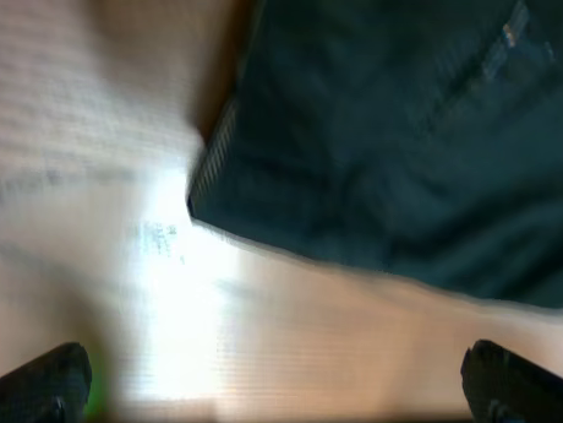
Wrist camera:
Query: From the gripper's perspective, how far above or below its aim is the black garment seen at [437, 151]?
Result: Up by 2.0cm.
Query: is the black garment seen at [437, 151] on the gripper's right side
Result: Yes.
Query: how far is the black garment seen at [437, 151] in front of gripper along the direction its pointing
Result: 10.9cm.
